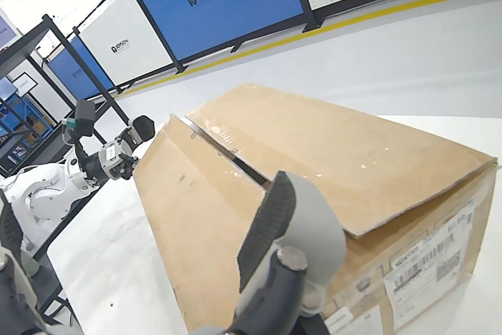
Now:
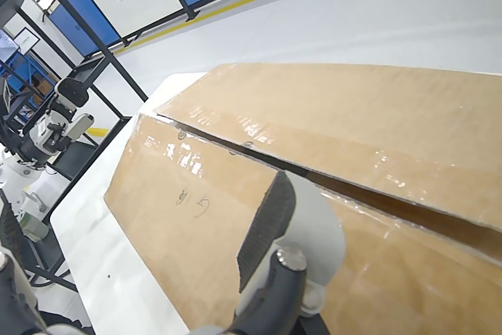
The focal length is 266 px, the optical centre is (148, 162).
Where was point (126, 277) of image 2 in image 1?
[129, 306]
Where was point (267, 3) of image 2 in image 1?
[249, 61]
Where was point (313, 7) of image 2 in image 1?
[290, 65]
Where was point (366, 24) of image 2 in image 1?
[337, 80]
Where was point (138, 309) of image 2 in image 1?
out of view
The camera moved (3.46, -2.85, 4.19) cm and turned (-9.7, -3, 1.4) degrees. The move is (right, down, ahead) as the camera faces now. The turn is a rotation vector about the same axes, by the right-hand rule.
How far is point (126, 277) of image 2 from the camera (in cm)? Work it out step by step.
Match in image 1: (129, 306)
Lens distortion: small
Corrected for the turn = (129, 306) rotated by (9.7, 3, -1.4) degrees = (147, 252)
Shift in y = 252 - 277 = -25 px
Pixels from centre = 252 - 162 = 90 px
Depth = (focal length × move down - pixels from centre × move ahead) / shift = (266 × (-2.85) - 90 × 4.19) / (-25) = (-758.1 - 377.1) / (-25) = -1135.2 / (-25) = 45.4 cm
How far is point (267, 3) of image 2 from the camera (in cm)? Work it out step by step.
Match in image 1: (249, 61)
Lens distortion: too large to triangulate
Depth by eye ≈ 196.5 cm
